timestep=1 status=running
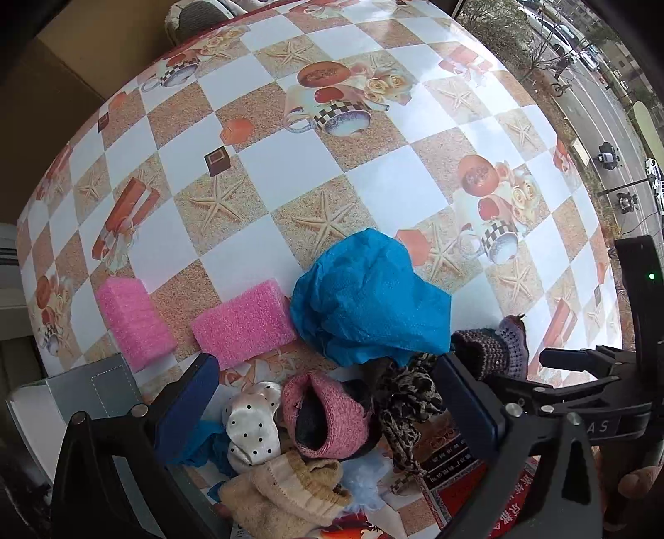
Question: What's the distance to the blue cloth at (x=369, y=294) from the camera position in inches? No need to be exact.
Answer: 5

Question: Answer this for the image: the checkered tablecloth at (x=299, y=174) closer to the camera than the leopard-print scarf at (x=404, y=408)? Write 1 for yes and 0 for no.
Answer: 0

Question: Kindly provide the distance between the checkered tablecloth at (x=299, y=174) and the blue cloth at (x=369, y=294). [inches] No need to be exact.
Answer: 5

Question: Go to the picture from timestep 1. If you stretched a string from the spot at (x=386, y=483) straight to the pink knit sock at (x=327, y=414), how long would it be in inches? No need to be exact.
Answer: 6

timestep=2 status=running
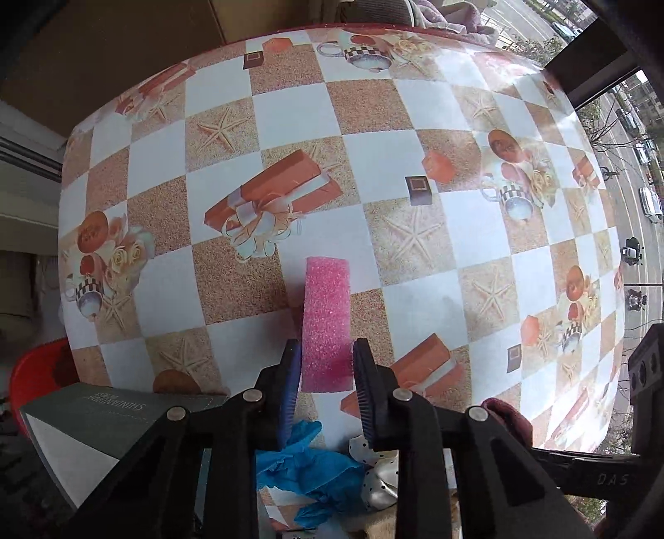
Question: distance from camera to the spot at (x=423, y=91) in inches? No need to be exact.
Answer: 7

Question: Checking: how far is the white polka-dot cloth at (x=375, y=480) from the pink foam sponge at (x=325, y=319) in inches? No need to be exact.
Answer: 5

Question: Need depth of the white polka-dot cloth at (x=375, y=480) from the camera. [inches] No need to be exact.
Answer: 5

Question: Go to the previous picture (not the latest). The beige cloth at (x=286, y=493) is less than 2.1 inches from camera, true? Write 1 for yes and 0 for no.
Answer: 0

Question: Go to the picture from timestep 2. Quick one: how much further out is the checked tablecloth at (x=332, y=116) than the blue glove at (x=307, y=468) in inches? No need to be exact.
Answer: 1

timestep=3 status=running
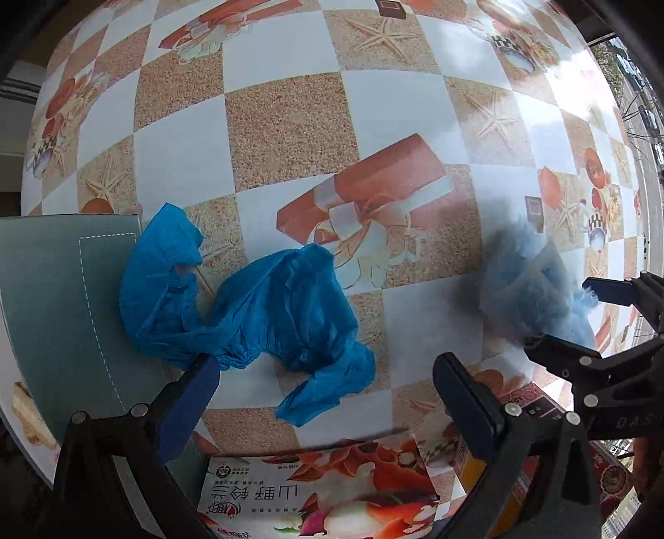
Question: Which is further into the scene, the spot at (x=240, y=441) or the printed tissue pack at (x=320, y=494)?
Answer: spot at (x=240, y=441)

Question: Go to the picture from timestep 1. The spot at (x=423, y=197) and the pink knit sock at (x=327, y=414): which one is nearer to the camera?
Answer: pink knit sock at (x=327, y=414)

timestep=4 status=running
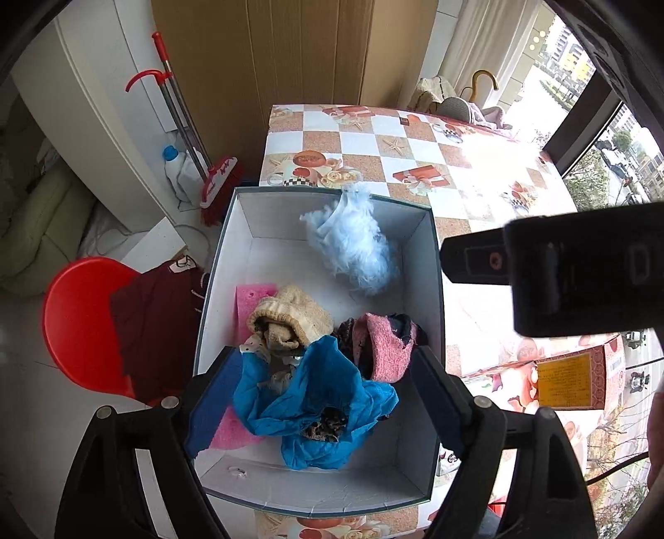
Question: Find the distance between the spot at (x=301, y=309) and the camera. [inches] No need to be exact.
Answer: 9

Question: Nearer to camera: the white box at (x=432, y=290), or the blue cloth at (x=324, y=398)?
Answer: blue cloth

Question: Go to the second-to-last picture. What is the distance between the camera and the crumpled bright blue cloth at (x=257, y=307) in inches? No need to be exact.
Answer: 5

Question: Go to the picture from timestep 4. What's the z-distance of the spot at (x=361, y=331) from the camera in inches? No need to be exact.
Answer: 9

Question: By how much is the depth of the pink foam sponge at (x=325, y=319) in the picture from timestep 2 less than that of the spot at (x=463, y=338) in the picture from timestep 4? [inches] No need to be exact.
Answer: 6

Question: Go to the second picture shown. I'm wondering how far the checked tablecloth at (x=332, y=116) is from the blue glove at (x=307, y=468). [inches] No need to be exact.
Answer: 11

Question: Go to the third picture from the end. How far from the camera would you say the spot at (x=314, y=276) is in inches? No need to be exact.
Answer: 6

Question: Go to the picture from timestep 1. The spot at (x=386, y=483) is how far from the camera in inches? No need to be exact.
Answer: 7

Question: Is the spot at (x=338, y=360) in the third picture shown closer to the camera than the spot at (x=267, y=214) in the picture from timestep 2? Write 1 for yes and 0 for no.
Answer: 1

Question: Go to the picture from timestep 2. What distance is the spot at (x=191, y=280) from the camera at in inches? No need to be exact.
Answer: 7

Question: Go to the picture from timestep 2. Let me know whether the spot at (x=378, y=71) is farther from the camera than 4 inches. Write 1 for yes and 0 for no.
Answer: 1

